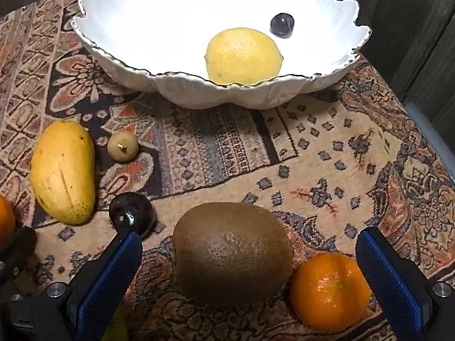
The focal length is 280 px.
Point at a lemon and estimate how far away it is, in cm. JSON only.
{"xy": [240, 56], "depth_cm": 20.8}
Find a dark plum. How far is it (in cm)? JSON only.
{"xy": [281, 25], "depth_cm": 29.4}
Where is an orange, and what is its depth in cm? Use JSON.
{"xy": [330, 290], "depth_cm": 12.8}
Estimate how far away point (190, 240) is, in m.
0.128
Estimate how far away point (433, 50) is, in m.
0.302
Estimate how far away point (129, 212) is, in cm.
15.2
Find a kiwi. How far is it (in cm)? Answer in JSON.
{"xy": [233, 253], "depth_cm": 12.5}
